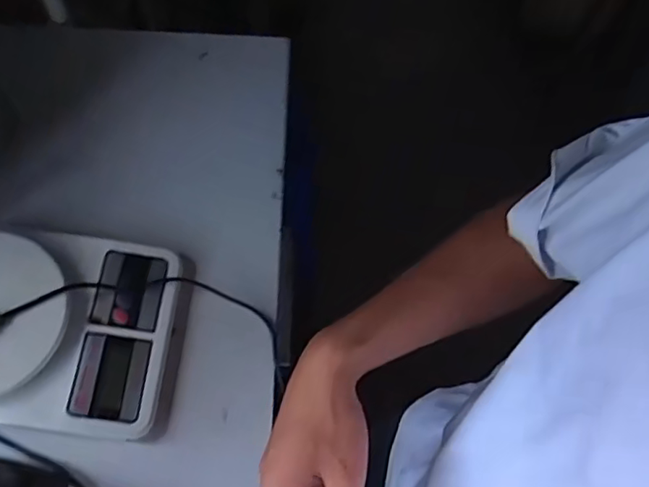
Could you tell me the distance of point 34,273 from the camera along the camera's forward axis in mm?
462

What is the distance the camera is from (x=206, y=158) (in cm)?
64.0

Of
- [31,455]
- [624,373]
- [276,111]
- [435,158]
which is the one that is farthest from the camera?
[435,158]

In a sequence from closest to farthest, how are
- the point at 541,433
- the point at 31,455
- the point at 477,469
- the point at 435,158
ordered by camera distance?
the point at 541,433 < the point at 477,469 < the point at 31,455 < the point at 435,158

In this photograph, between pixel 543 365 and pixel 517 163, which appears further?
pixel 517 163

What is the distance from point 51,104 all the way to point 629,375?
1.884ft

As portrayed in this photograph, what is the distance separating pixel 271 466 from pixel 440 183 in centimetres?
71.0

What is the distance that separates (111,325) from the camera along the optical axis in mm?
470

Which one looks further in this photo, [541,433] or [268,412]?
[268,412]

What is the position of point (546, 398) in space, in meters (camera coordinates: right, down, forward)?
(0.122, 0.086, 0.331)

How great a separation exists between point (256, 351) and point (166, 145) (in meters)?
0.270

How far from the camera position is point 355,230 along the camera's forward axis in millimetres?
1105

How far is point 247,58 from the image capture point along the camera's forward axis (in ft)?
2.103

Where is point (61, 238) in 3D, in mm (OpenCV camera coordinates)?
(-230, -5, 490)

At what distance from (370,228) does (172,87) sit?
20.56 inches

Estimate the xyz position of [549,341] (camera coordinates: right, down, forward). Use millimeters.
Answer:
(127, 56, 340)

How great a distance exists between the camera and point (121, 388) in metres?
0.454

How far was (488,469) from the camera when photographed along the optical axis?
0.362 metres

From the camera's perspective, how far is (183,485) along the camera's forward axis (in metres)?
0.446

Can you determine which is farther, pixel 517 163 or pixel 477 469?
pixel 517 163

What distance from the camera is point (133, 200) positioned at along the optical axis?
59.8cm

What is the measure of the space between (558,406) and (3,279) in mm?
419

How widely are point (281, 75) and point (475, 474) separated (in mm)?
450
